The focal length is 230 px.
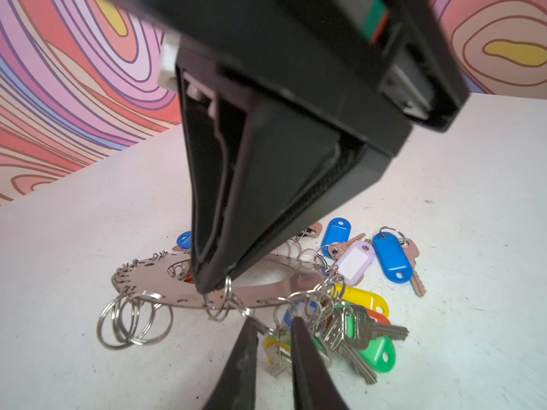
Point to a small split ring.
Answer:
[277,321]

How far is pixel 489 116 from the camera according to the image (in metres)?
0.34

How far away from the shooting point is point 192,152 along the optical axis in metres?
0.08

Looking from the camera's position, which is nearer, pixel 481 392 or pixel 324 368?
pixel 324 368

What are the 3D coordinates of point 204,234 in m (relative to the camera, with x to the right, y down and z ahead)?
(-0.027, 0.011, 0.091)

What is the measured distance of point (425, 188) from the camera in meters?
0.26

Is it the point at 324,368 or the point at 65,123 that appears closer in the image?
the point at 324,368

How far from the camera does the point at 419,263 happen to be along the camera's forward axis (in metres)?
0.20

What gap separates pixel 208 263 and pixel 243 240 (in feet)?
0.08

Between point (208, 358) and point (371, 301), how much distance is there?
0.417 ft

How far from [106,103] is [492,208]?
0.65m

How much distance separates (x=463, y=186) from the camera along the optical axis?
252mm

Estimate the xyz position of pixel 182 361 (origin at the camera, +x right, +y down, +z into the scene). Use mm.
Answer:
(-67, 108, 172)

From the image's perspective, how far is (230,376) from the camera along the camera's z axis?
2.57 inches

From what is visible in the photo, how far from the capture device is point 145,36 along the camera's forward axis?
1.562ft

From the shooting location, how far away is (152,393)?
0.16 metres

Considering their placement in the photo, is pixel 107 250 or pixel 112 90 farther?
pixel 112 90

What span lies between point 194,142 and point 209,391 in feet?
0.52
